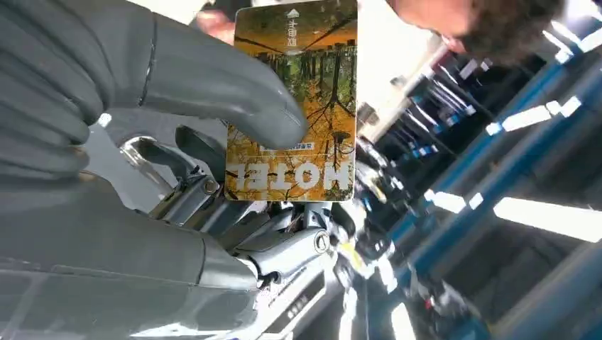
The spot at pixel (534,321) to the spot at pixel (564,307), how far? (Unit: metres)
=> About 0.191 m
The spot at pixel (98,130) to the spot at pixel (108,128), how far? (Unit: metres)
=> About 0.271 m
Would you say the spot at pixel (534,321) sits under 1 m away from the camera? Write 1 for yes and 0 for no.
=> 0
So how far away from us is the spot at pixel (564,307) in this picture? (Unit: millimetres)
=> About 1829 mm
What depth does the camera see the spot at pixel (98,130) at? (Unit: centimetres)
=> About 152.0 cm
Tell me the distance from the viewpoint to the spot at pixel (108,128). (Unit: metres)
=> About 1.766 m
